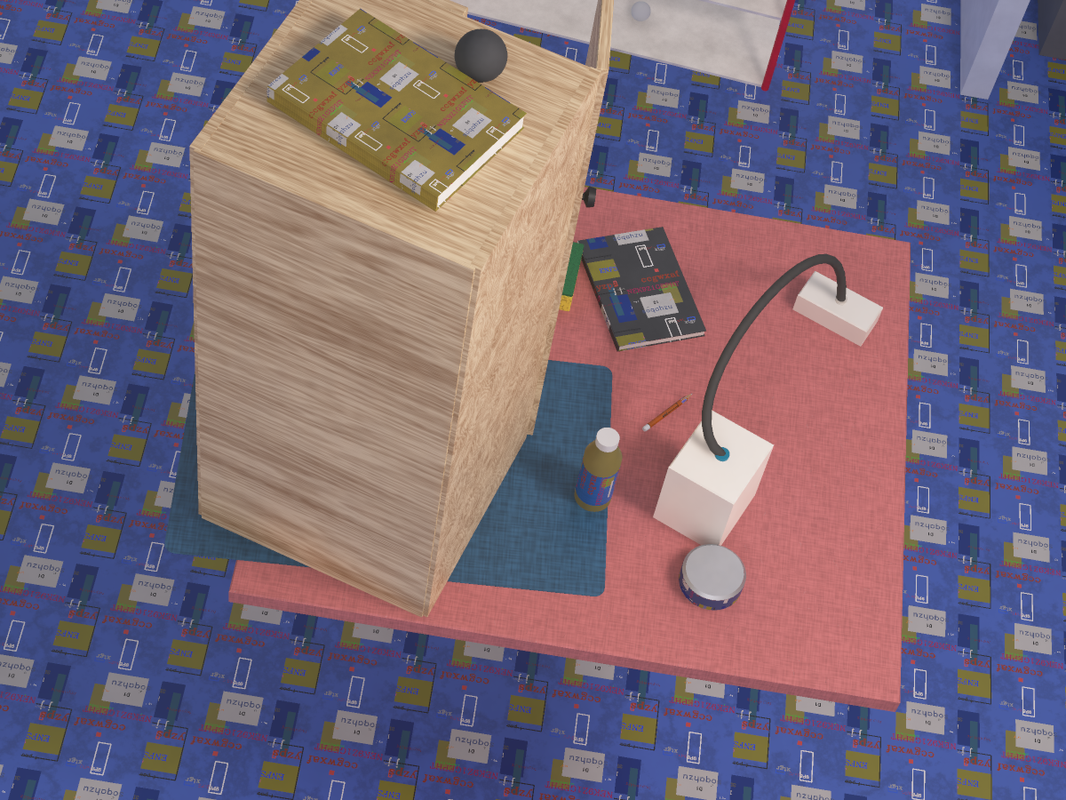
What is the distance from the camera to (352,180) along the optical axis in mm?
2172

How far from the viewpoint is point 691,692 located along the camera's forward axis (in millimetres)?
3650

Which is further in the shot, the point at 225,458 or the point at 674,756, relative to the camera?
the point at 674,756

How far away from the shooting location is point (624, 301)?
3.026m

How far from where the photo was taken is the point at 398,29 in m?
2.301

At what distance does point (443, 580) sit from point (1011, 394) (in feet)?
5.764

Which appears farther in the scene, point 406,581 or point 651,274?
point 651,274

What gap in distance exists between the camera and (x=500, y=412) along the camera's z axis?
102.19 inches

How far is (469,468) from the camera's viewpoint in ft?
8.358

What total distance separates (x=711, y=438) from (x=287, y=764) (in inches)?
44.42

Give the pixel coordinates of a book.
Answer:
(640, 289)

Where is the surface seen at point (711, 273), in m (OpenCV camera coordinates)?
(0.262, -0.185, 3.092)

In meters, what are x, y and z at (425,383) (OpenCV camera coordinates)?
(-0.117, -0.018, 2.309)

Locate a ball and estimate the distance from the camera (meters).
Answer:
[481,55], 2.226 meters

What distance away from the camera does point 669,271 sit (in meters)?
3.068

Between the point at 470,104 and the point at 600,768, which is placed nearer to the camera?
the point at 470,104

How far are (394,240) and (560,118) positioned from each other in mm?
246

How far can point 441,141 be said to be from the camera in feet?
7.166

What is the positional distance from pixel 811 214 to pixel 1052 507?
78.8cm
